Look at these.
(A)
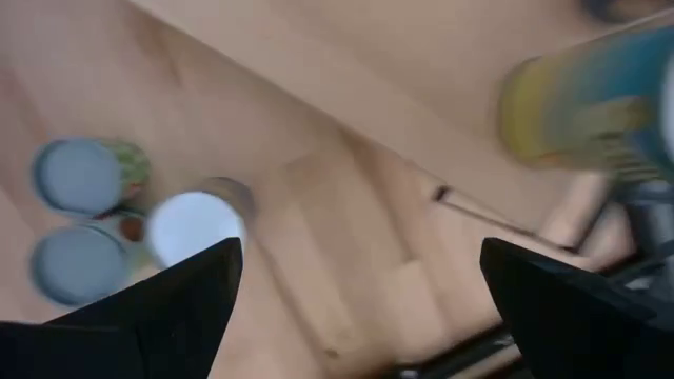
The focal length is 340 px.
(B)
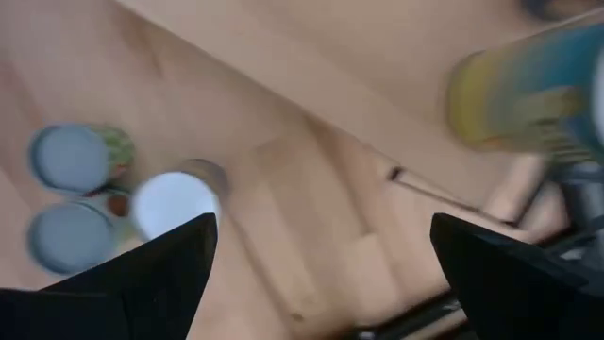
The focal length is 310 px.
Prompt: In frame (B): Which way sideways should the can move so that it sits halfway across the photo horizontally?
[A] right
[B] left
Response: [A] right

